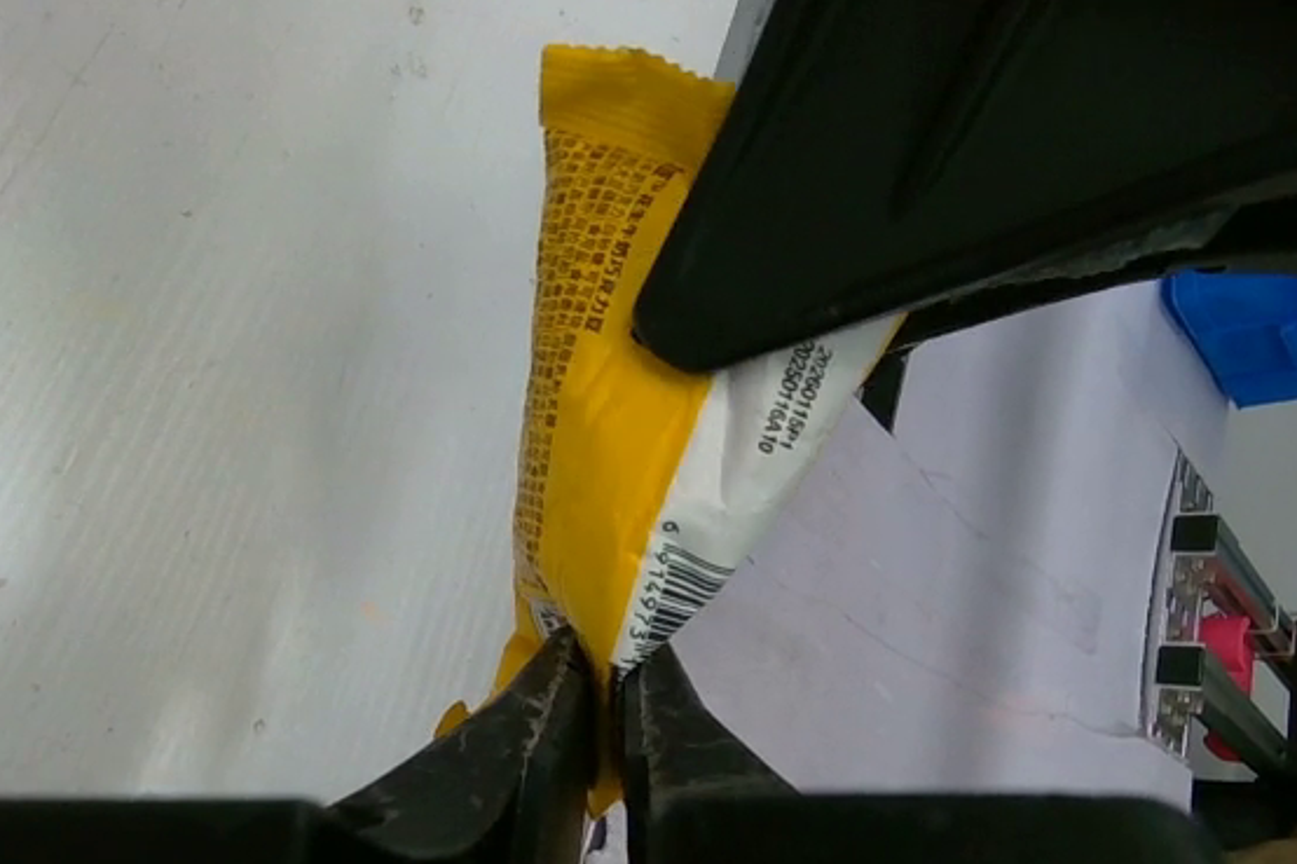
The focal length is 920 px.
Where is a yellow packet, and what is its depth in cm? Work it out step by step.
Pixel: (656, 469)
Edges: (532, 366), (854, 390)
Size in pixels = sqrt((854 - 532)^2 + (390 - 366)^2) = 323 px
Actual size: about 4.4 cm
Distance = focal length * actual size / size in pixels = 920 * 4.4 / 323 = 12.5 cm
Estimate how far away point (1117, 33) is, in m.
0.094
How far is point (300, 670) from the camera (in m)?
0.235
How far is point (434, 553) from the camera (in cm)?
26.3
